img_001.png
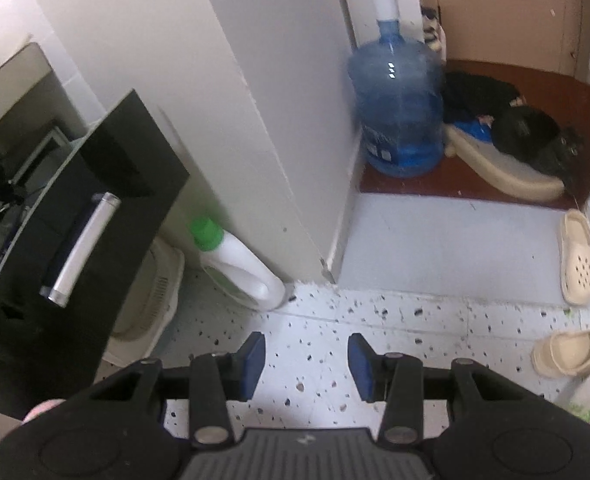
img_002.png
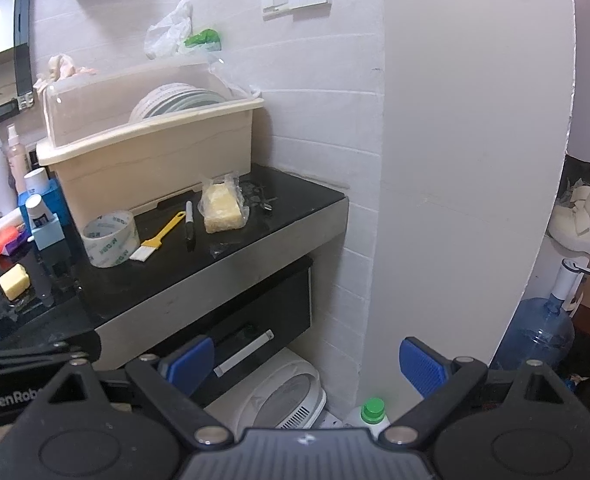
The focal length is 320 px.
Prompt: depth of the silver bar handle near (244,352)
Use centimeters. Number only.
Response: 57.1

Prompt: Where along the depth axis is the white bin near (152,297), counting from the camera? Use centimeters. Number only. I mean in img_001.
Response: 71.3

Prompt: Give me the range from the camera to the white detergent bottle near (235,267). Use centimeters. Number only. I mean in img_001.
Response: 63.0

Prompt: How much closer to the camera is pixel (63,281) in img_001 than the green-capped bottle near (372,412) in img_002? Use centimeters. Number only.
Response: 39.6

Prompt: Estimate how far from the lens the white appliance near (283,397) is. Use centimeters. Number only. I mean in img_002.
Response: 74.2

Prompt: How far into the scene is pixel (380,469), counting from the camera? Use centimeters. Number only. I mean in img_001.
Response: 4.4

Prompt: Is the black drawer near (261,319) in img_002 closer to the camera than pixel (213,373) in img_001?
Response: no

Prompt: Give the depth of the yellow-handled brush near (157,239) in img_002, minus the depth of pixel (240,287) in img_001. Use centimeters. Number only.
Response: -23.8

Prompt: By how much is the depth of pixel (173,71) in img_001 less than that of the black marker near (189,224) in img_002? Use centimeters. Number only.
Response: 9.4

